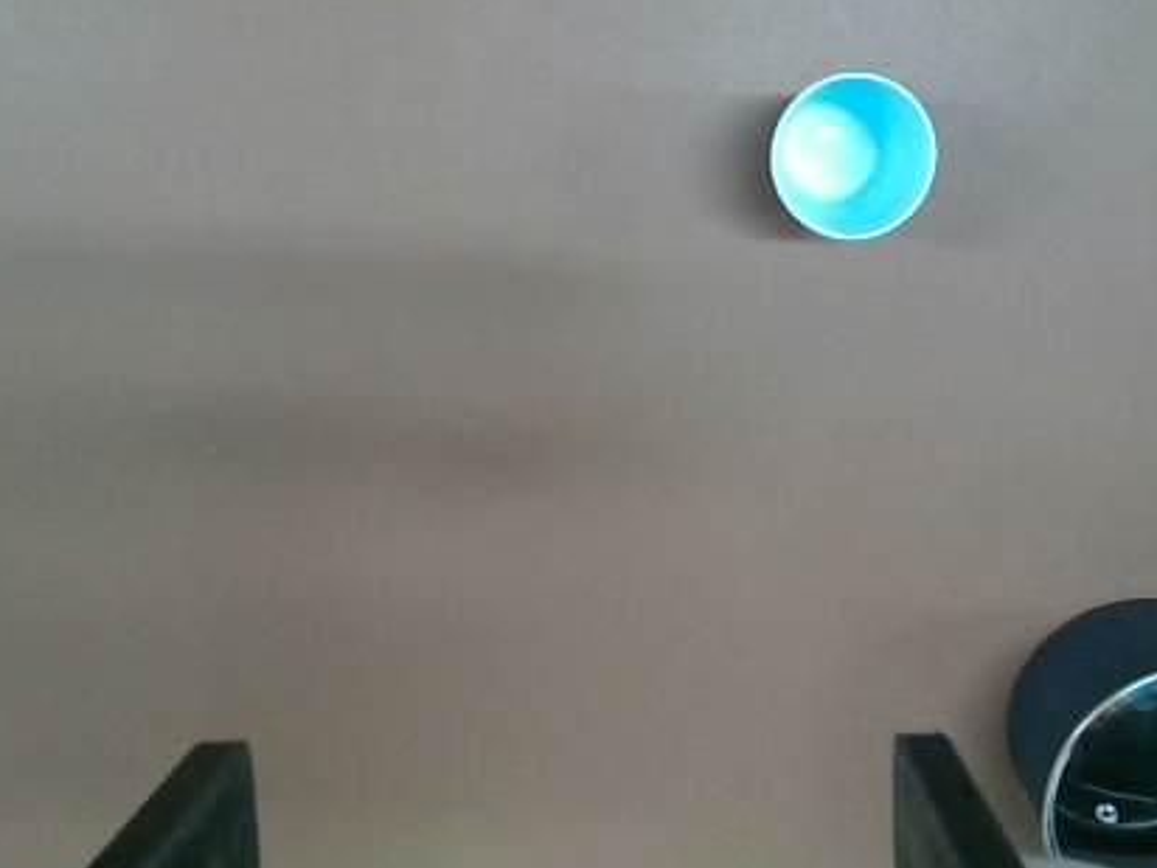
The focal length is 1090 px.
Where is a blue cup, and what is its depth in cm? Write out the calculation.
Location: (852, 155)
Opposite edges: (770, 155), (936, 155)
Apparent span = 936 - 770 = 166 px
True span: about 8.6 cm
Distance = focal length * true span / apparent span = 1090 * 8.6 / 166 = 56.5 cm
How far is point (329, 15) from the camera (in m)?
0.572
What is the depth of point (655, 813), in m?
0.681
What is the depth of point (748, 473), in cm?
62.8
